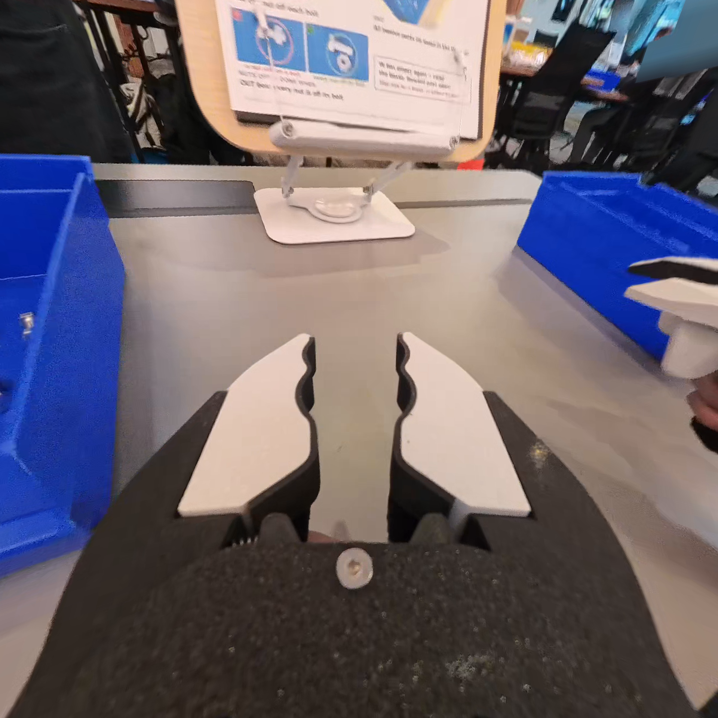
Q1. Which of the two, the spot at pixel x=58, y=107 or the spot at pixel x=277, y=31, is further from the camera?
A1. The spot at pixel x=58, y=107

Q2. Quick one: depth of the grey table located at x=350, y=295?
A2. 35 cm

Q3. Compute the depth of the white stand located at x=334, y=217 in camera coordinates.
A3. 45 cm

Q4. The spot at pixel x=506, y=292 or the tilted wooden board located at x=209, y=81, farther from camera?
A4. The spot at pixel x=506, y=292

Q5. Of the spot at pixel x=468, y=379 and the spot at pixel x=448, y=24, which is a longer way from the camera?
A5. The spot at pixel x=448, y=24

